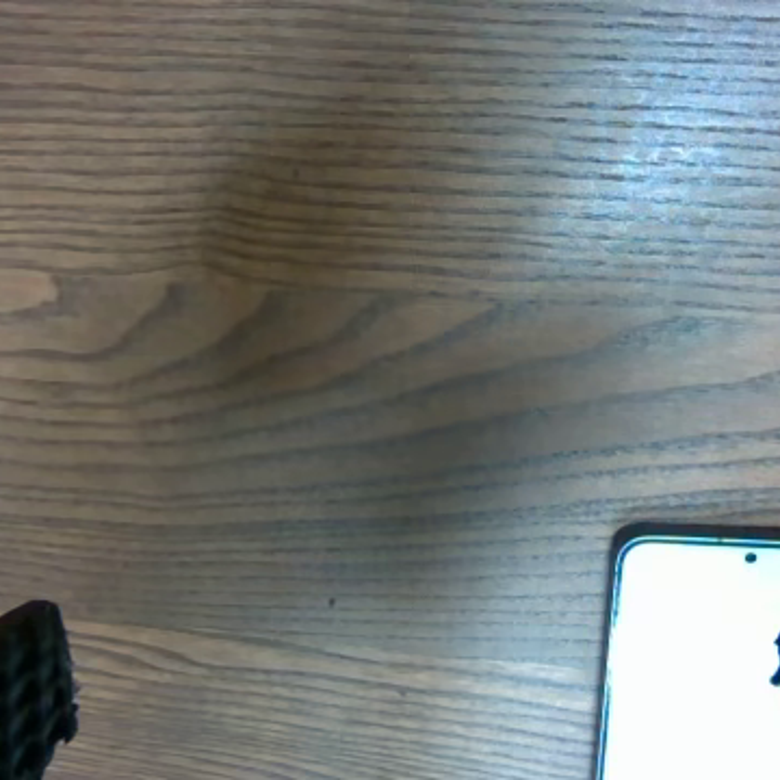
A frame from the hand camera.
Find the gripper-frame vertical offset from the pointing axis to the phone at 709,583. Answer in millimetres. For the arm to point straight at the phone at 709,583, its up/down shift in the gripper frame is 73 mm down.
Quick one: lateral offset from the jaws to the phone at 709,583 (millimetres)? In the left-right direction, the phone at 709,583 is displaced from the claw by 91 mm right.
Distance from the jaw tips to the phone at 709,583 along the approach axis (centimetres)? The along-axis distance from the fingertips to the phone at 709,583 works out to 9.4 cm.
